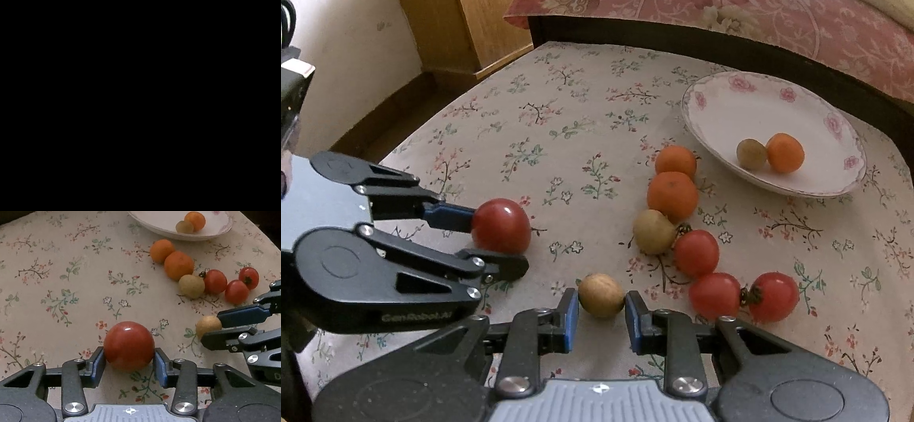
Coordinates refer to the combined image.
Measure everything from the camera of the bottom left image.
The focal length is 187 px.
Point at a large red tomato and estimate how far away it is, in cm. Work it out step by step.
Location: (129, 345)
Edges: (121, 370), (137, 322)
Span in the image = √((137 − 121)² + (370 − 322)²) = 51 px
Real span ≈ 3.7 cm
Depth = focal length × real span ÷ span in the image = 187 × 3.7 ÷ 51 = 13.6 cm
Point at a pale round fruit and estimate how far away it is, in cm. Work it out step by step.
Location: (191, 286)
Edges: (191, 274), (191, 299)
Span in the image = 299 − 274 = 25 px
Real span ≈ 2.7 cm
Depth = focal length × real span ÷ span in the image = 187 × 2.7 ÷ 25 = 20.2 cm
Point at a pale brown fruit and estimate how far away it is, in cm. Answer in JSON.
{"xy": [184, 227], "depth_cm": 24.8}
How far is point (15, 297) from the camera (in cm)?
20.7
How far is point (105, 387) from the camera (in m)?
0.153
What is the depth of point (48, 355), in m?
0.167
